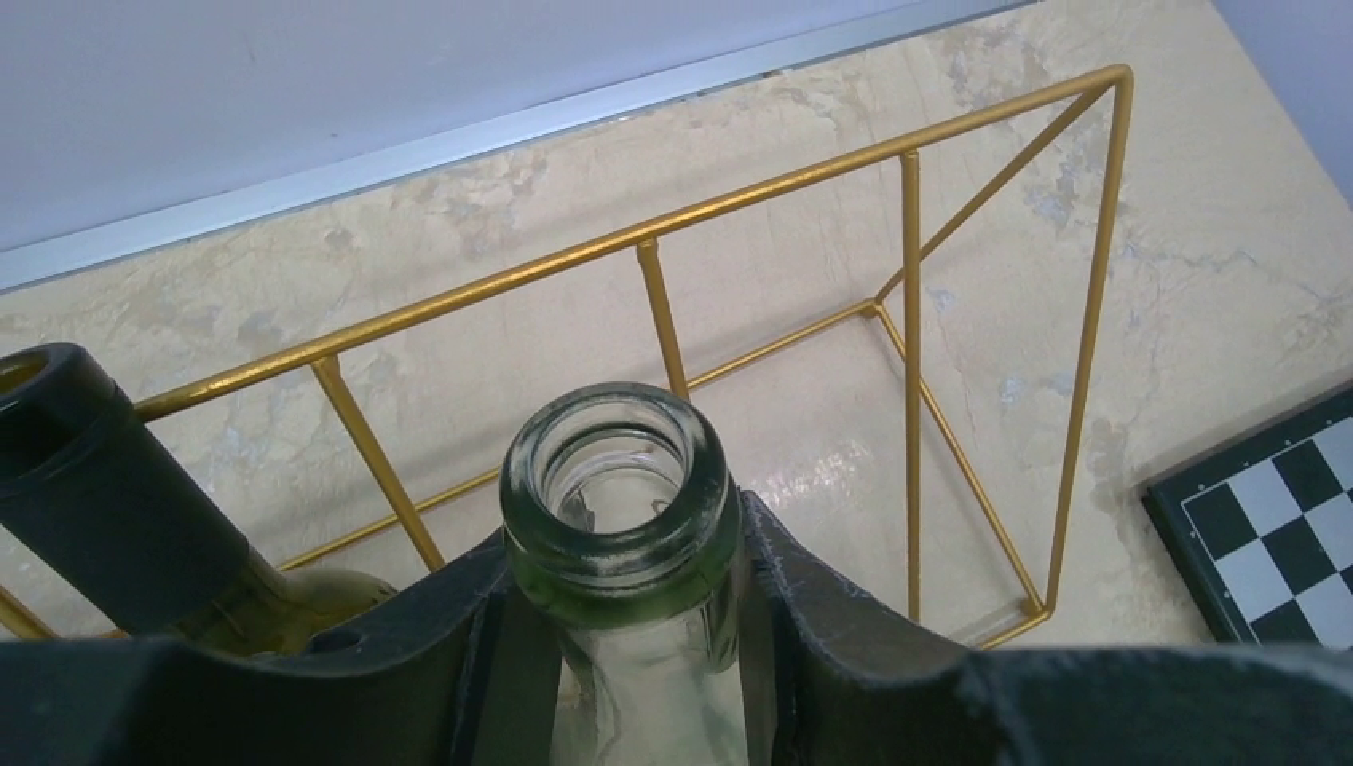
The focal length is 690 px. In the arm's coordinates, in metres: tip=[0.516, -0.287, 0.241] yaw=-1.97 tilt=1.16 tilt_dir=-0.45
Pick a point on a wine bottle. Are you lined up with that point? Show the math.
Wine bottle: pixel (106, 506)
Where the gripper would land if it went straight down: (650, 501)
Gap right in the picture ≈ -0.105 m
Gap up in the picture ≈ -0.004 m
Picture right, in the arm's axes = (cos(yaw), sin(yaw)) = (cos(-1.97), sin(-1.97)) = (-0.389, -0.921)
Picture up, in the arm's axes = (-sin(yaw), cos(yaw)) = (0.921, -0.389)
Move = gap right · picture right + gap up · picture up = -0.105 · (-0.389, -0.921) + (-0.004) · (0.921, -0.389) = (0.037, 0.098) m
Goal = tip + move = (0.516, -0.287) + (0.037, 0.098) = (0.553, -0.189) m
Distance to move = √(0.037² + 0.098²) = 0.105 m
Lined up (within 0.02 m)? 0.105 ≥ 0.02, so no
